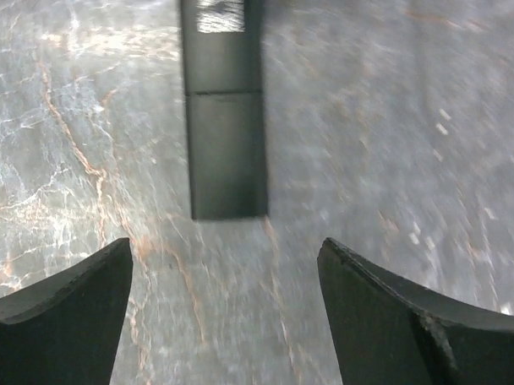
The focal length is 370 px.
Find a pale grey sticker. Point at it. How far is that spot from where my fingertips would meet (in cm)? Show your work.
Where the fingertips would meet: at (225, 245), depth: about 15.0 cm
Pale grey sticker: at (219, 18), depth: about 16.7 cm
Ahead = object depth - fingertip depth = 16.7 - 15.0 = 1.7 cm
Right of the fingertips: about -0.3 cm
Down from the fingertips: about -10.2 cm
Total distance = sqrt(ahead^2 + right^2 + down^2) = sqrt(1.7^2 + (-0.3)^2 + (-10.2)^2) = 10.3 cm
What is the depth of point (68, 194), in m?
0.198
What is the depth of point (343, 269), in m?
0.116
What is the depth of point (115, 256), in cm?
12.4
